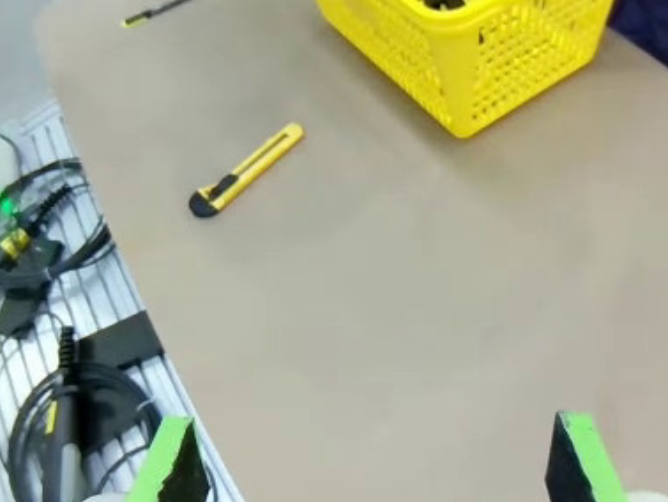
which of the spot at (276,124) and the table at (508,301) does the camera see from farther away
The spot at (276,124).
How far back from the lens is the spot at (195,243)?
67.4 cm.
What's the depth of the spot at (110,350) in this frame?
63.2 cm.
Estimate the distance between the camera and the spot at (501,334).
51.9 cm.
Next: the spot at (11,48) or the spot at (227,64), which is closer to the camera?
The spot at (227,64).
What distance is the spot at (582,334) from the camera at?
49.5 cm.
